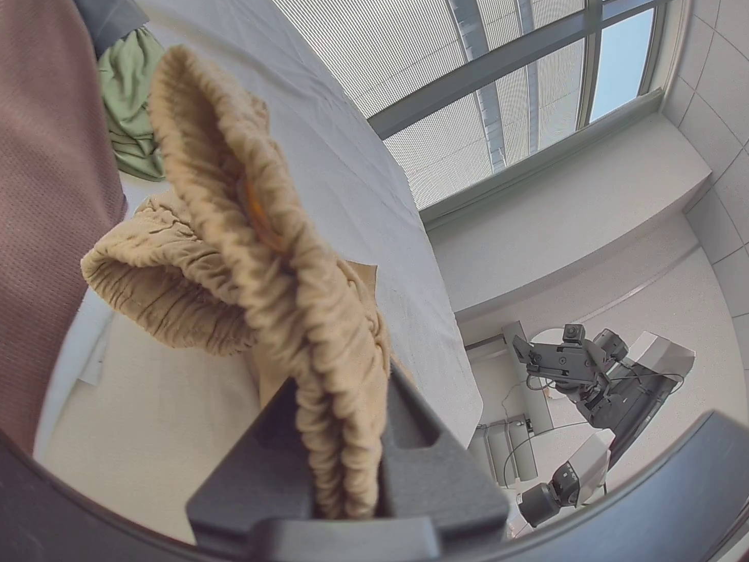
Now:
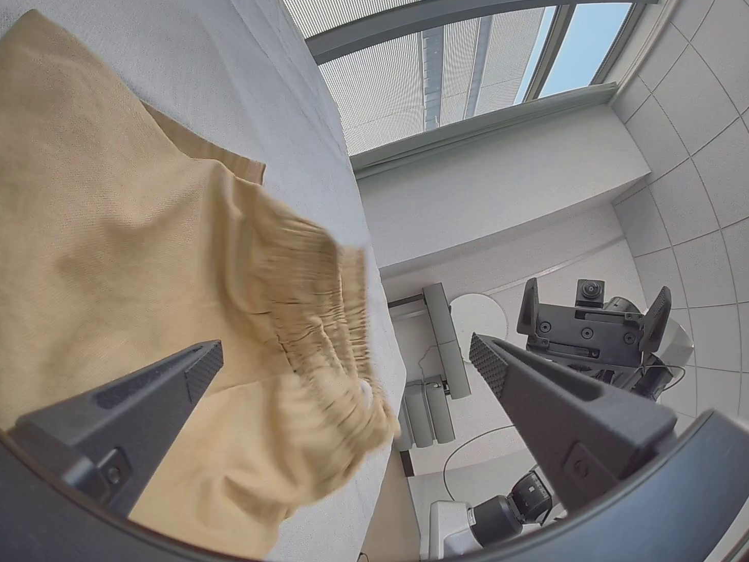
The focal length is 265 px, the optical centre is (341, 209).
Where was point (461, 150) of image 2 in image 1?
[525, 188]
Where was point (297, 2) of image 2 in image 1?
[359, 89]
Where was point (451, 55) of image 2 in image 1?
[500, 105]
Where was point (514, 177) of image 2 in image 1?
[580, 206]
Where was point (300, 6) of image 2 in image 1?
[363, 92]
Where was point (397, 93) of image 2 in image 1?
[457, 148]
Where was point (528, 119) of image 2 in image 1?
[585, 145]
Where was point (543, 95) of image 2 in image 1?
[594, 117]
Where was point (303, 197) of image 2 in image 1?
[393, 271]
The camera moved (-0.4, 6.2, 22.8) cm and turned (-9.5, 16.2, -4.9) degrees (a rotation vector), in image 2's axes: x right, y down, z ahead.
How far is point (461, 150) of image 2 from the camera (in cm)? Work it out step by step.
Same point in image 1: (525, 188)
Lens distortion: too large to triangulate
Depth: about 197.3 cm
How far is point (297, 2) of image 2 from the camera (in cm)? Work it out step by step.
Same point in image 1: (359, 89)
Lens distortion: too large to triangulate
Depth: about 101.5 cm
